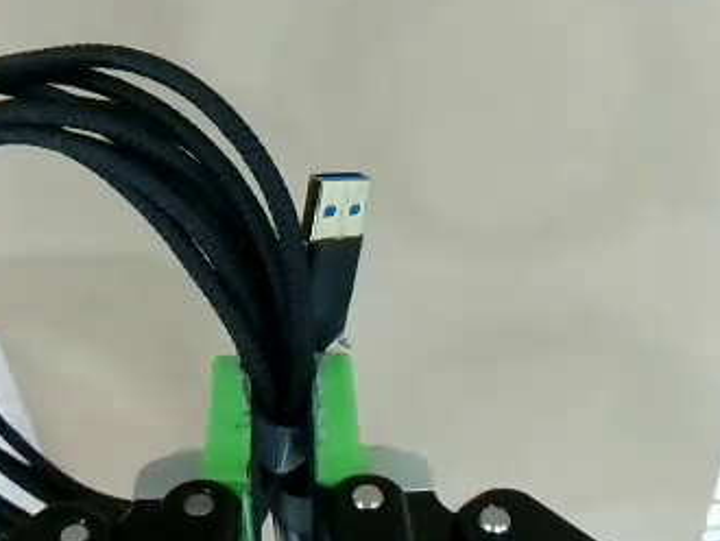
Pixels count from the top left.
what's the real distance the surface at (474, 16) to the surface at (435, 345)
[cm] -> 14.2 centimetres
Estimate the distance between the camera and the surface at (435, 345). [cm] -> 34.6 centimetres
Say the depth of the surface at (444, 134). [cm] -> 30.5 centimetres
